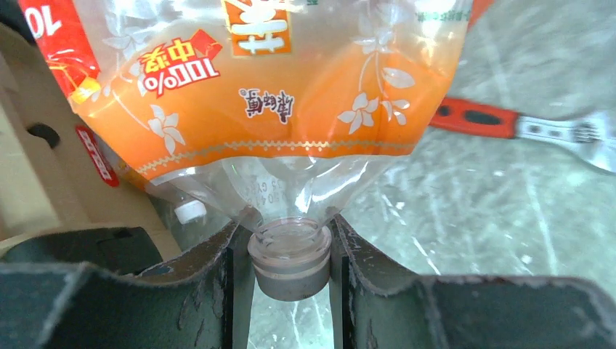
Question: The surface at [590, 184] is how far from the camera?
A) 15.8 cm B) 32.9 cm
Answer: B)

Question: The surface at [590, 184] from the surface at [364, 262], distance?
A) 76.0 cm B) 37.7 cm C) 18.7 cm D) 153.1 cm
Answer: B)

Question: what depth is the surface at [489, 80] at
A) 35.0 cm B) 23.1 cm
Answer: A)

Question: I need to know which is nearer the camera, the surface at [447, 266] or the surface at [391, 268].
A) the surface at [391, 268] B) the surface at [447, 266]
Answer: A)

Question: The surface at [115, 29] vs the surface at [527, 158]: is the first one farther from the camera?
A) Yes B) No
Answer: B)

Question: Estimate the camera's range to the surface at [364, 262].
A) 2.6 cm B) 4.7 cm C) 14.9 cm D) 8.3 cm
Answer: D)

